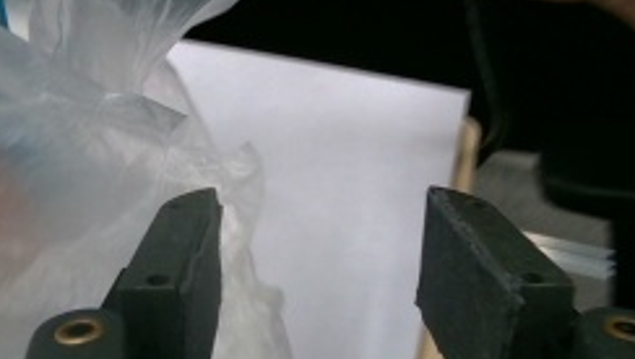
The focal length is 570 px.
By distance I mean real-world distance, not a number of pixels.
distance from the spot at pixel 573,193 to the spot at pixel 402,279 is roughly 0.118 meters
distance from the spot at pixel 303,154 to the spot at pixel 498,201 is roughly 1.152 meters
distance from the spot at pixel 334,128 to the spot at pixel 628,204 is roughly 0.188 meters
